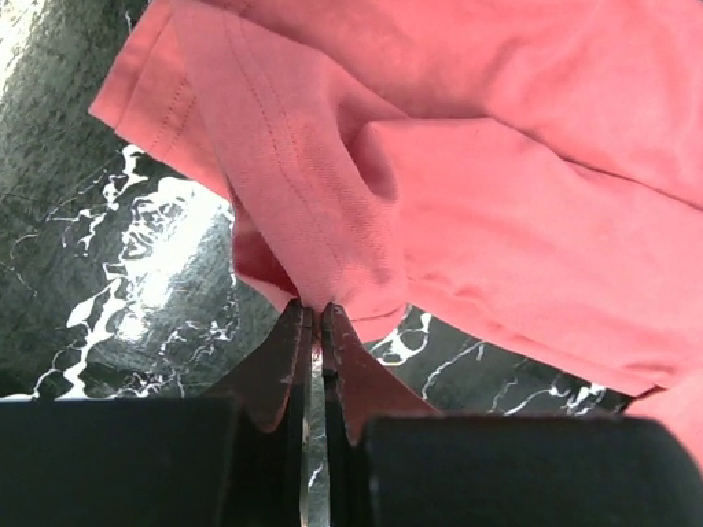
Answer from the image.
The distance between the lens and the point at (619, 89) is 25.7 cm.
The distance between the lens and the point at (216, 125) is 17.4 cm.
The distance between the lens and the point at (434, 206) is 24.6 cm.
